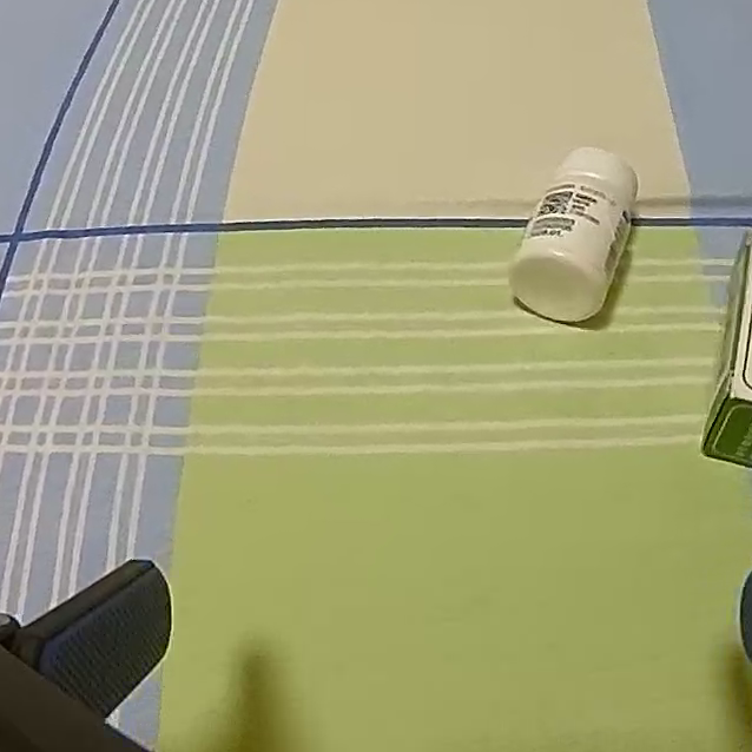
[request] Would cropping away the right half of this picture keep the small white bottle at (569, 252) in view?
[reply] No
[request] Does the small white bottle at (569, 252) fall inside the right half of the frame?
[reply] Yes
